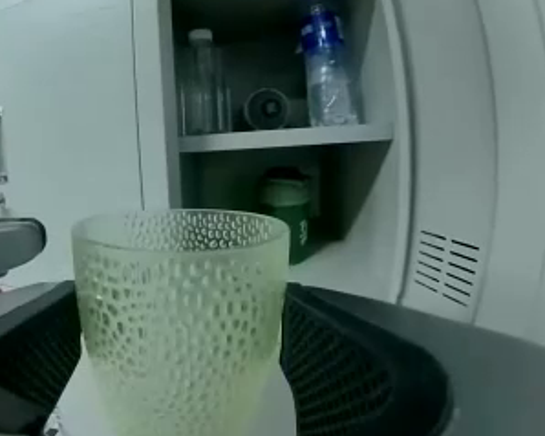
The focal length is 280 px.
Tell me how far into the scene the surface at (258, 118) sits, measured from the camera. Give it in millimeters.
The camera is 466 millimeters from the surface at (258, 118).
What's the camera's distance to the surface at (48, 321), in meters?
Looks like 0.058 meters.
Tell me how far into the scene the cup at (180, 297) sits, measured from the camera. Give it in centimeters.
I'd estimate 6.2 centimeters.
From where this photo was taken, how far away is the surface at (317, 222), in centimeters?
I'd say 66.7 centimeters.
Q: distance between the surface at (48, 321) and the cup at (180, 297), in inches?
They're about 1.5 inches apart.
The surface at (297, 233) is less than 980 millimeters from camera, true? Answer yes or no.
yes
